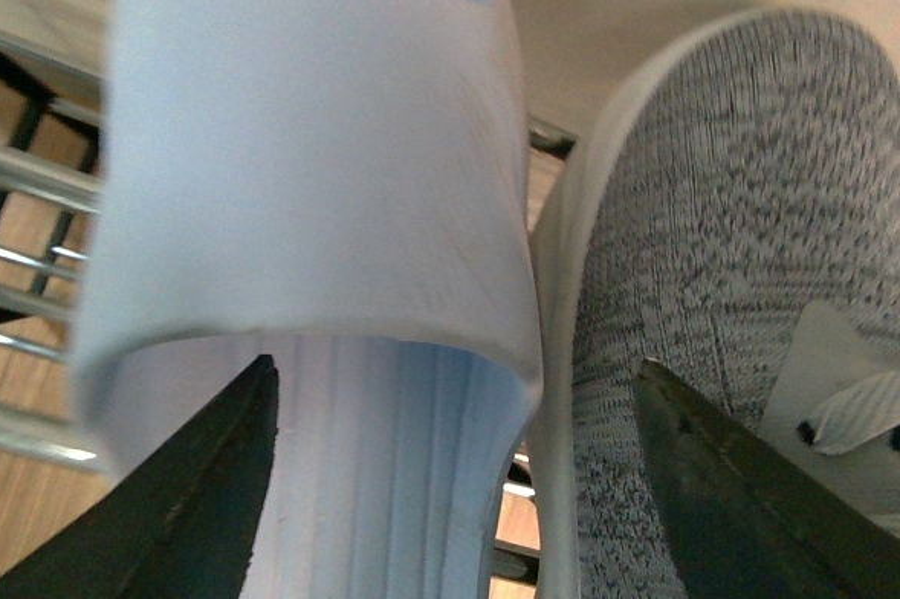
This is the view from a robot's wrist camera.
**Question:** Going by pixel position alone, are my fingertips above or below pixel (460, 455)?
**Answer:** Above.

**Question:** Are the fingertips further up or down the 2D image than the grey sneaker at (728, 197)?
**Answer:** Down.

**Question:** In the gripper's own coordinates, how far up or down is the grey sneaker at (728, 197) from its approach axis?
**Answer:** Up 16mm.

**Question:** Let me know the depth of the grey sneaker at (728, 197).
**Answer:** About 122mm.

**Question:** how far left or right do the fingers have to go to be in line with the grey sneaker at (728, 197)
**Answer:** Right 56mm.

